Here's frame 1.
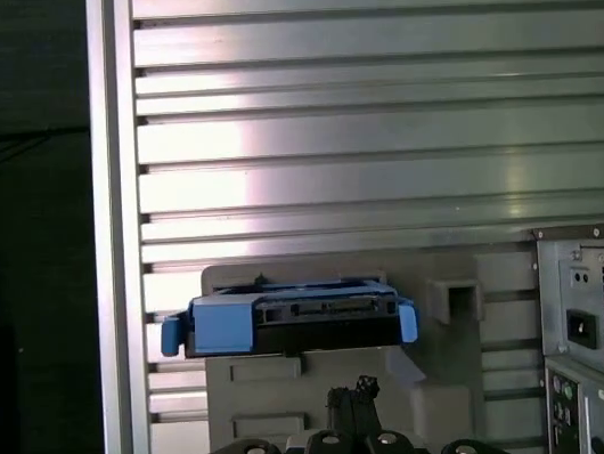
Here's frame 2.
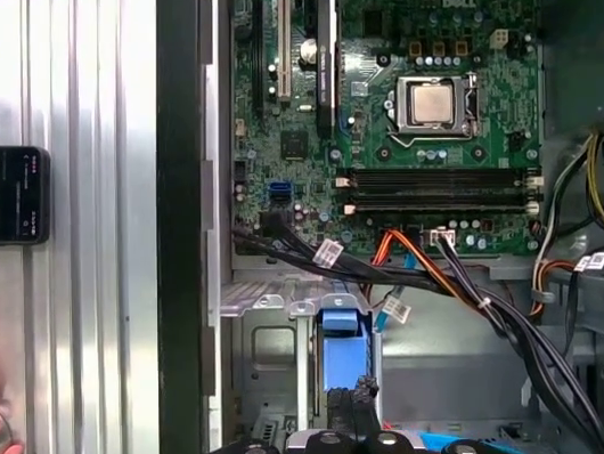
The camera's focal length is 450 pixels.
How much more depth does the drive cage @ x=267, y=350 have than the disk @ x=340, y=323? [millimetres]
My estimate is 160 millimeters.
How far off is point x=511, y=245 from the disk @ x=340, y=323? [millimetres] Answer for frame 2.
I get 207 millimeters.
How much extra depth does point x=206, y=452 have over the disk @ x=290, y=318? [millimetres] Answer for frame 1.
Estimated 148 millimeters.
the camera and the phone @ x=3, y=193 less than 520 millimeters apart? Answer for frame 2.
yep
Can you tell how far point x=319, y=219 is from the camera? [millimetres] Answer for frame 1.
Close to 364 millimeters.
